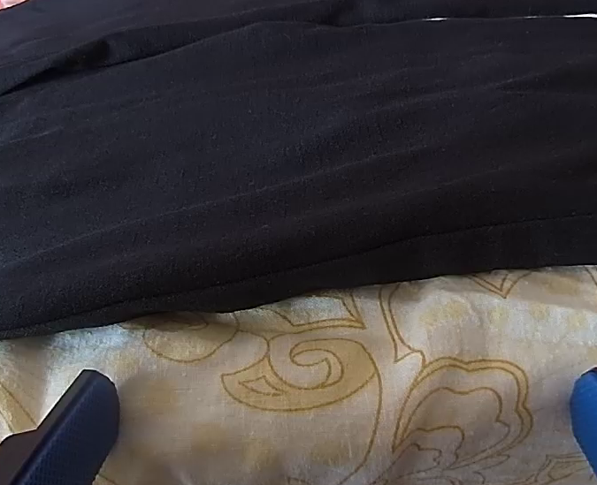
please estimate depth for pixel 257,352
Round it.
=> Approximately 13 centimetres
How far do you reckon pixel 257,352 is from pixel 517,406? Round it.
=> Approximately 6 centimetres
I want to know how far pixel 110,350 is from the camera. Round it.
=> Approximately 13 centimetres
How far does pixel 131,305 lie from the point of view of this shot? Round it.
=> Approximately 13 centimetres
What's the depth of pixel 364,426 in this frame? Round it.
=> Approximately 12 centimetres
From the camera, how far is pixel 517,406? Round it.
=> Approximately 12 centimetres
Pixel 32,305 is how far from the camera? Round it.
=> Approximately 14 centimetres
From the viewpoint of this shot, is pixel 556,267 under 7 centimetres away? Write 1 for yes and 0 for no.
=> 0
